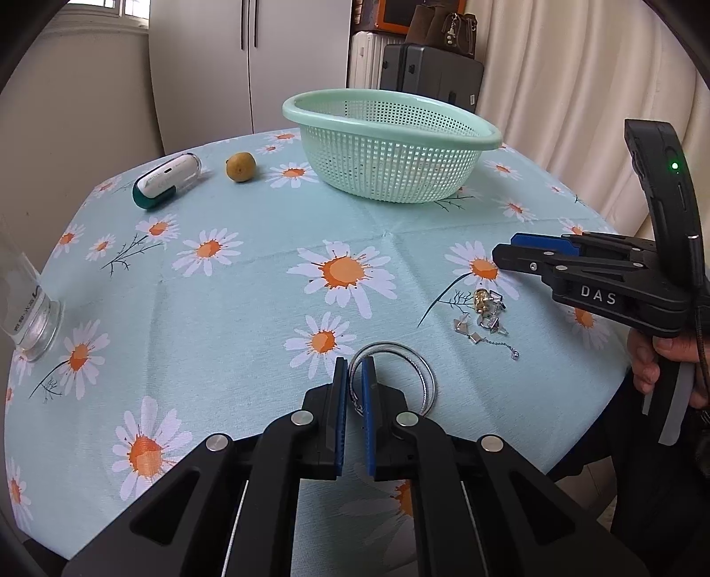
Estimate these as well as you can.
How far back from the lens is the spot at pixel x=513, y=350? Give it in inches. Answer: I'd estimate 5.7 inches.
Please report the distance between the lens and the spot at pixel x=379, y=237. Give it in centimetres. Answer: The camera is 19.9 centimetres from the spot at pixel x=379, y=237.
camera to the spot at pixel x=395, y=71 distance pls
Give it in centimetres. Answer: 84.5 centimetres or so.
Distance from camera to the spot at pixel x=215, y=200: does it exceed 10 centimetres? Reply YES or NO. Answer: YES
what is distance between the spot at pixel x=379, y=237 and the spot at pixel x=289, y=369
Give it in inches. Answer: I get 4.6 inches.
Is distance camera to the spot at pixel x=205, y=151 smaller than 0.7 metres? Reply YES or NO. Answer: YES
